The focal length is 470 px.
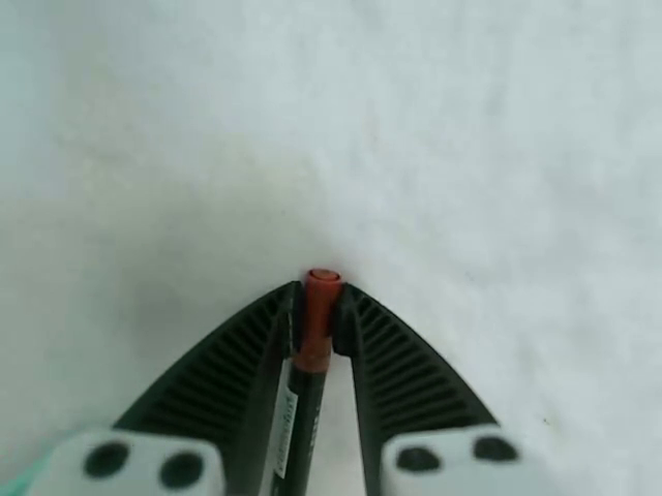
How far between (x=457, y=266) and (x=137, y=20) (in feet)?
0.316

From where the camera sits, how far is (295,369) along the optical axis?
0.126 meters

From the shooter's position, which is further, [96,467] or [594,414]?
[594,414]

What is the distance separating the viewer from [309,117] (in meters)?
0.111

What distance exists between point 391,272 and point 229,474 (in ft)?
0.194

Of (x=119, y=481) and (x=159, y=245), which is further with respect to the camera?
(x=159, y=245)

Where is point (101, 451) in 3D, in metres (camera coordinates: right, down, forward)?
(-0.038, 0.033, 0.075)

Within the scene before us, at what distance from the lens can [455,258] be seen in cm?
11.5

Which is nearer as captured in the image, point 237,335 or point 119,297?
point 237,335

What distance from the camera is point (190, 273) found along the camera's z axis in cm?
12.7

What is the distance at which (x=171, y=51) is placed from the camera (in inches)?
4.35

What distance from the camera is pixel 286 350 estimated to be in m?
0.115

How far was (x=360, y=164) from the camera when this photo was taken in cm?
11.2

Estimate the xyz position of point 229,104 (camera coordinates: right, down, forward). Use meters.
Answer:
(-0.027, -0.034, 0.112)

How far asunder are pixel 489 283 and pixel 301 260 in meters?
0.048

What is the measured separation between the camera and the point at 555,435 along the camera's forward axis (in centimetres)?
12.4

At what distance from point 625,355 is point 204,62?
0.126m

